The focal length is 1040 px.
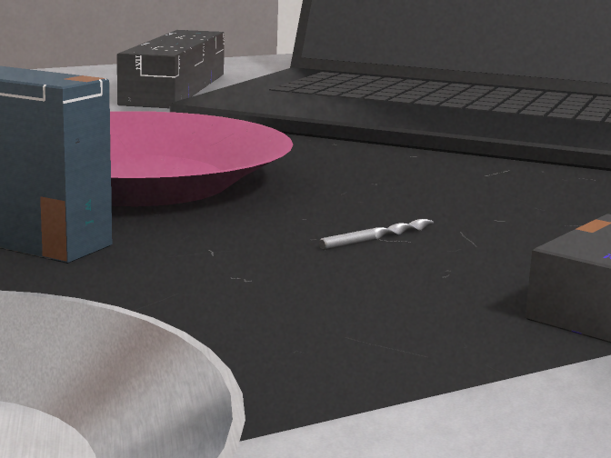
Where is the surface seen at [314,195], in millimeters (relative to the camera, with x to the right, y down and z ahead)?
(4, -17, 541)

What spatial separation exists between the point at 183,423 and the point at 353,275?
0.172m

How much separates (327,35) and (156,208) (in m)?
0.445

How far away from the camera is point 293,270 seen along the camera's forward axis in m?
0.425

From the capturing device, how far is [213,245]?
45.3 centimetres

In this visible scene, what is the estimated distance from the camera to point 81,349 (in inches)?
11.92

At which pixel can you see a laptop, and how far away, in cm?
(475, 80), 86.2 cm

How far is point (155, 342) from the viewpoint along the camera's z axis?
0.295m

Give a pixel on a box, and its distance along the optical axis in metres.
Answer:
(169, 68), 0.765 metres

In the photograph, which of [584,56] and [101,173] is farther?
[584,56]

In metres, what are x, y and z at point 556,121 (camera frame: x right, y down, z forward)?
(0.169, -0.072, 0.706)

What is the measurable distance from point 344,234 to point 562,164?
0.733ft

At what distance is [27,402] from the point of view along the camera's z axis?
0.956 ft

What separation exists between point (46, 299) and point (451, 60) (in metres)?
0.611

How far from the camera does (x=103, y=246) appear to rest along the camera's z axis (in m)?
0.441

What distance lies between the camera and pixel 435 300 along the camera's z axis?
398 mm

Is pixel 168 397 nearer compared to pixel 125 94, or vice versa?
pixel 168 397

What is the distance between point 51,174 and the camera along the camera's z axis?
0.414 meters
